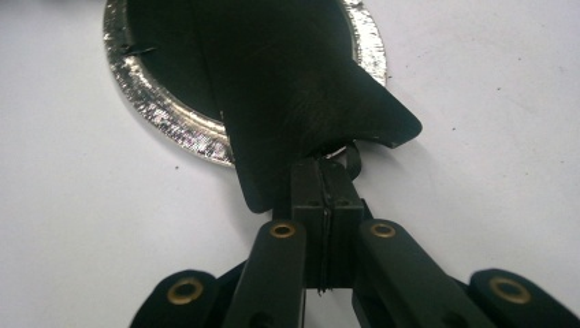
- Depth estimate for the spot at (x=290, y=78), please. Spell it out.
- Five inches
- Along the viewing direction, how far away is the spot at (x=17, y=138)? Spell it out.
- Five inches
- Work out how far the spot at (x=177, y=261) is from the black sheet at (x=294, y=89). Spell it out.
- Three inches
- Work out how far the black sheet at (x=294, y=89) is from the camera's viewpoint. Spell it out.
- Four inches
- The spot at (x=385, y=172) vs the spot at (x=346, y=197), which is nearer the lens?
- The spot at (x=346, y=197)
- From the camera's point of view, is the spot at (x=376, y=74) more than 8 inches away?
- No
